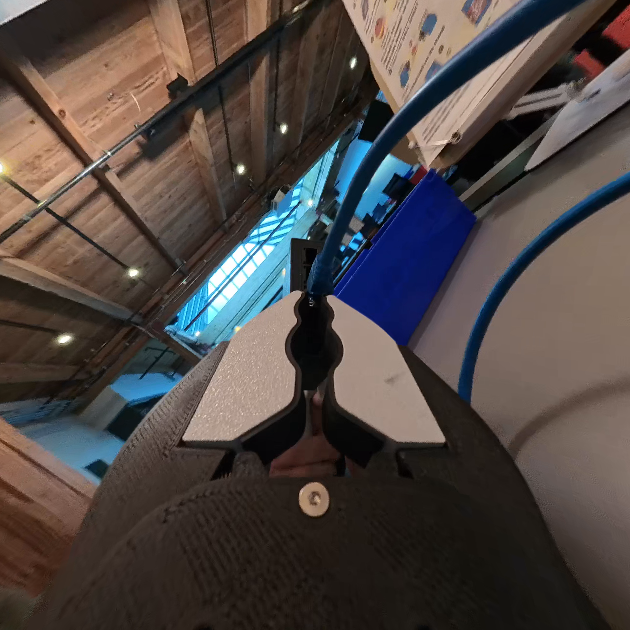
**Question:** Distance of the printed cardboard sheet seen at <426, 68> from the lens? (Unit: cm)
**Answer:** 32.0 cm

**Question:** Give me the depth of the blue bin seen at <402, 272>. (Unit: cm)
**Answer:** 33.2 cm

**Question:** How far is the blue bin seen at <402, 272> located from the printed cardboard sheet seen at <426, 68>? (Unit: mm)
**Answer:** 247 mm

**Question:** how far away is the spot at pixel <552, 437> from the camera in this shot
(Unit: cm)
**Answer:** 11.6 cm

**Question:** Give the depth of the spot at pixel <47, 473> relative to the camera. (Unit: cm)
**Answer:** 65.6 cm

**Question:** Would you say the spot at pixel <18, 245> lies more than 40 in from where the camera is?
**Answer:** yes

